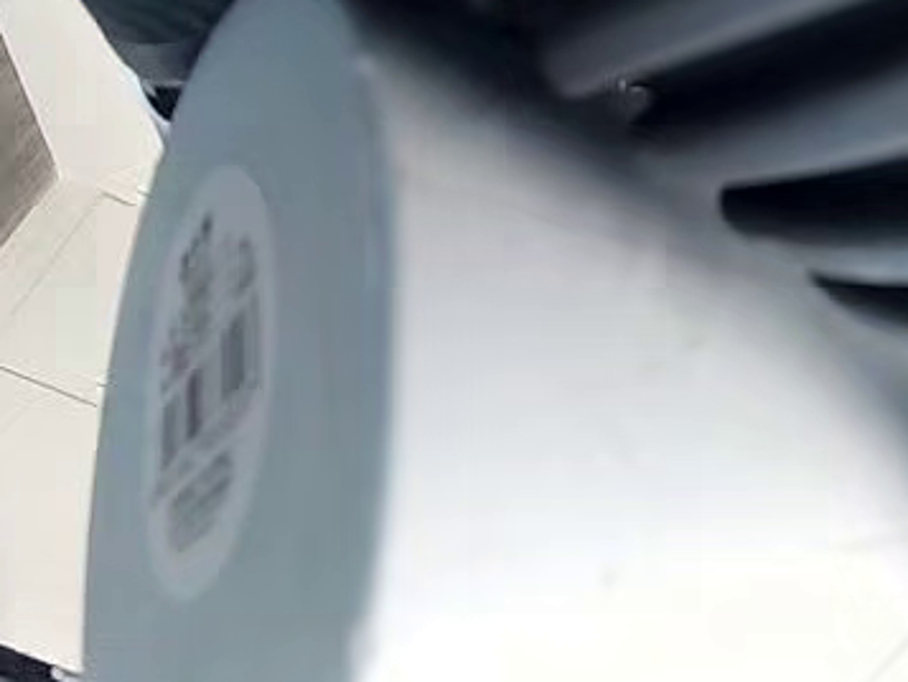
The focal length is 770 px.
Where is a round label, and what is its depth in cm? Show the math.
Pixel: (217, 296)
Edge pixels: (196, 595), (224, 168)
Apparent size = √((224 − 196)² + (595 − 168)²) = 428 px
Actual size ≈ 4.1 cm
Distance = focal length × actual size / apparent size = 770 × 4.1 / 428 = 7.4 cm
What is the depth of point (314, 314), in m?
0.064
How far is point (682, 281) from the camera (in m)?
0.068
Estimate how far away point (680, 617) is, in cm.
6.4
